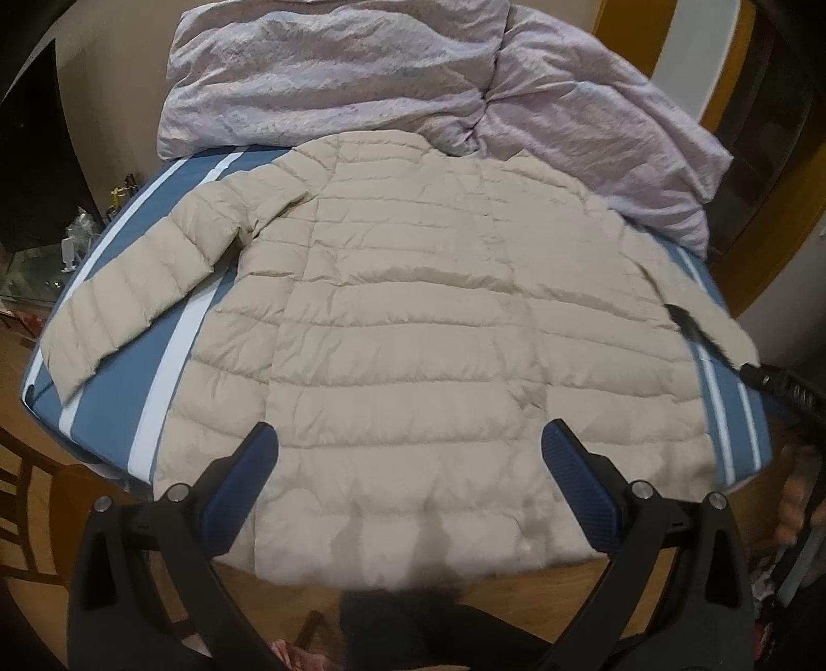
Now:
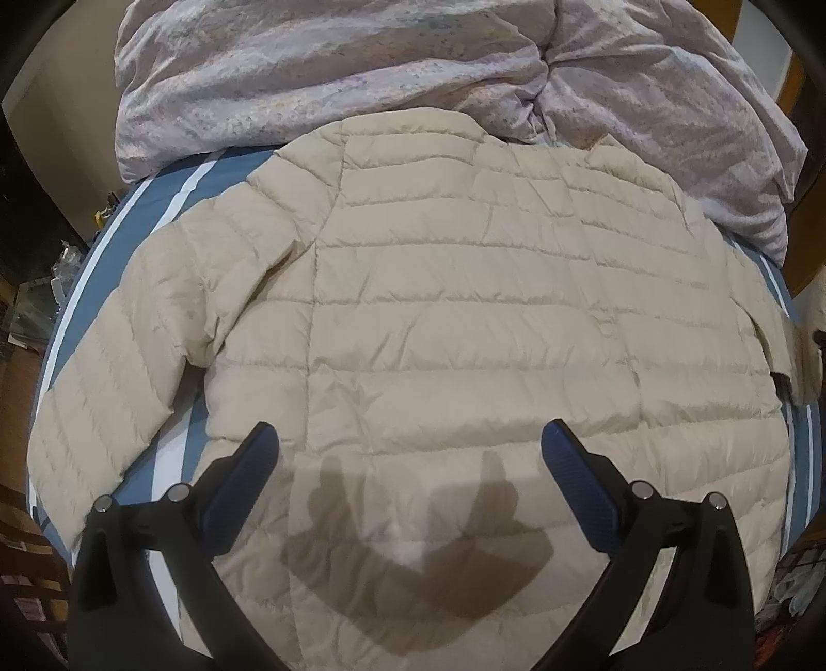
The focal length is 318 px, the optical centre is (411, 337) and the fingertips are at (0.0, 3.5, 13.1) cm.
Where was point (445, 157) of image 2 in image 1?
[402, 158]
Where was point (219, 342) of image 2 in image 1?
[256, 231]
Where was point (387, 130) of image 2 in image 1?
[367, 141]
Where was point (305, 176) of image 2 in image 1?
[314, 162]
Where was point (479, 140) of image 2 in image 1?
[426, 151]
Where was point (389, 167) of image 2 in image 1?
[366, 162]
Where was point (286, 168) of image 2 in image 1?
[301, 157]
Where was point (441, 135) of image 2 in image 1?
[401, 146]
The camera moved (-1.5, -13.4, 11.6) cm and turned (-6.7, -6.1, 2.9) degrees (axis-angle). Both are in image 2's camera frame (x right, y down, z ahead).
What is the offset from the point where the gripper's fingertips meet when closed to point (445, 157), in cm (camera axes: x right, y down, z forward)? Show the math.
Same point in image 1: (402, 158)
Lens distortion: too large to triangulate
Estimated depth: about 23.8 cm
Right of the camera: about 2.9 cm
Down from the camera: about -15.2 cm
From the fingertips = (right, down, depth) - fingertips = (2.9, -15.2, 23.8) - (0.0, 3.5, 13.1) = (2.9, -18.7, 10.7) cm
Would the fingertips close on that exact spot? no
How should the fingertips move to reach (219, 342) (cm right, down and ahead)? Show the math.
Same point in image 1: (256, 231)
Lens distortion: too large to triangulate
Estimated depth: about 16.7 cm
Right of the camera: about -11.6 cm
Down from the camera: about 0.3 cm
From the fingertips = (right, down, depth) - fingertips = (-11.6, 0.3, 16.7) - (0.0, 3.5, 13.1) = (-11.6, -3.2, 3.6) cm
Would the fingertips close on that exact spot? no
